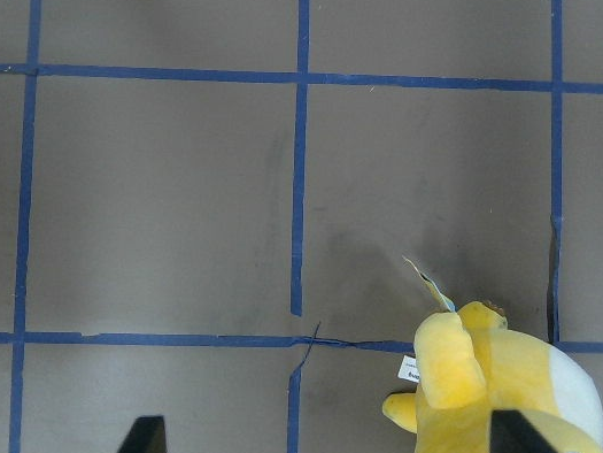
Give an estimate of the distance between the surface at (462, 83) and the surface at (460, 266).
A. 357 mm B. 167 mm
B
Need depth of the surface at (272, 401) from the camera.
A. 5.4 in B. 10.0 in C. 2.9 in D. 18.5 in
D
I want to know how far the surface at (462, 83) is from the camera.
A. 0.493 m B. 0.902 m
A
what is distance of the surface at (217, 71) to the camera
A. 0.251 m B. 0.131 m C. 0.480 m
C
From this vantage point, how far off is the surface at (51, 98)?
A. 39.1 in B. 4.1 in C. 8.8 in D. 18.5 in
D
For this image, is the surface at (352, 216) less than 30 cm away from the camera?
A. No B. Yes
A
